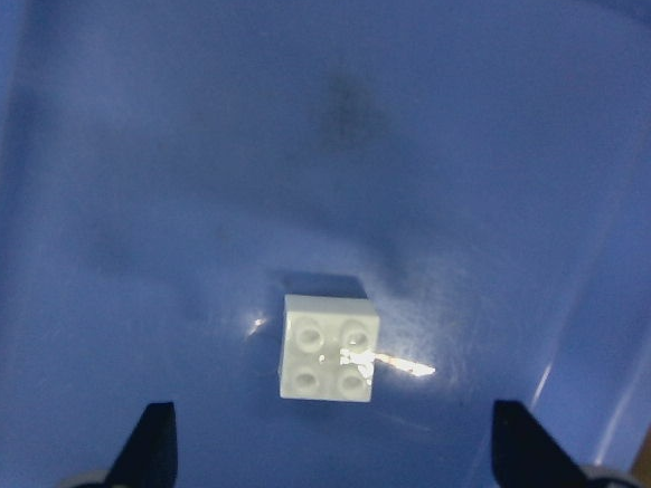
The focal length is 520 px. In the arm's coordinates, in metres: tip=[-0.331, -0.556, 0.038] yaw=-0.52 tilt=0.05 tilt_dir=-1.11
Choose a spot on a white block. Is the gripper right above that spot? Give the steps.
White block: pixel (329, 332)
Spot straight below the gripper: (328, 370)
Error right in the picture ~ 0.000 m
Error up in the picture ~ 0.015 m
Picture right, in the arm's axes = (cos(yaw), sin(yaw)) = (cos(-0.52), sin(-0.52)) = (0.868, -0.497)
Picture up, in the arm's axes = (-sin(yaw), cos(yaw)) = (0.497, 0.868)
Move = error right * picture right + error up * picture up = 0.000 * (0.868, -0.497) + 0.015 * (0.497, 0.868) = (0.007, 0.013) m
Goal = tip + move = (-0.331, -0.556) + (0.007, 0.013) = (-0.324, -0.543) m
Distance to move = sqrt(0.007**2 + 0.013**2) = 0.015 m
Lined up (within 0.02 m)? 0.015 < 0.02, so yes
